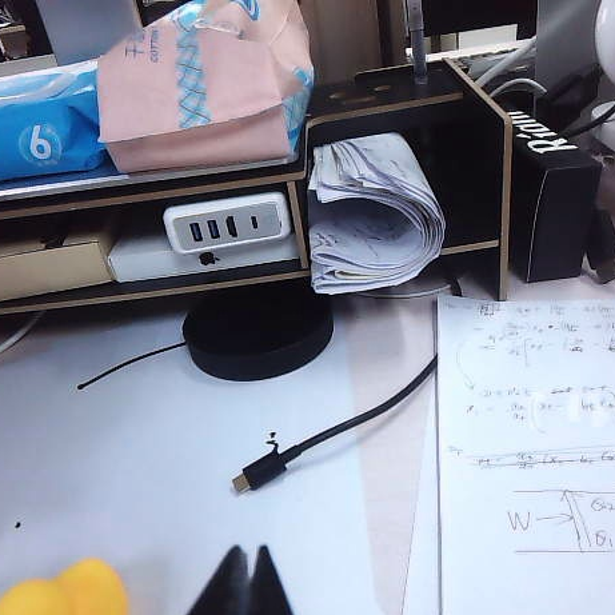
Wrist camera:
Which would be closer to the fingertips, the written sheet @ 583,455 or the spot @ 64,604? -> the spot @ 64,604
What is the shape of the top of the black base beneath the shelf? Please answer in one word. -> Round
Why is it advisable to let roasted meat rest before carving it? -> Resting allows the juices to redistribute, so that the meat loses less moisture when it is carved.
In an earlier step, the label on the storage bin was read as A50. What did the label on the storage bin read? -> A50
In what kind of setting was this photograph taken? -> A cluttered desk or workspace
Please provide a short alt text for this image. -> A black cable with a metal-tipped connector lies near handwritten notes and a small shelf holding assorted items.
